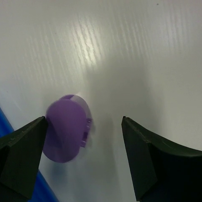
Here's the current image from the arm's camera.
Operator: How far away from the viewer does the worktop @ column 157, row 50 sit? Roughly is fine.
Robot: Looks like 17 centimeters.
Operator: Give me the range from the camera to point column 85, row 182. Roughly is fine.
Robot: 19 centimeters from the camera.
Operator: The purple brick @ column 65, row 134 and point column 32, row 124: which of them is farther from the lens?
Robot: The purple brick @ column 65, row 134 lies farther out.
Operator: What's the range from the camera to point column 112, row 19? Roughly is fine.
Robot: That's 16 centimeters.
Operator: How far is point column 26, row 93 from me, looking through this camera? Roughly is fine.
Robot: I'd say 17 centimeters.
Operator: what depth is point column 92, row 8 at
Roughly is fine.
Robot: 16 centimeters.
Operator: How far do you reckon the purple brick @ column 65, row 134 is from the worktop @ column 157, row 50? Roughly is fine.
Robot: Estimated: 12 centimeters.
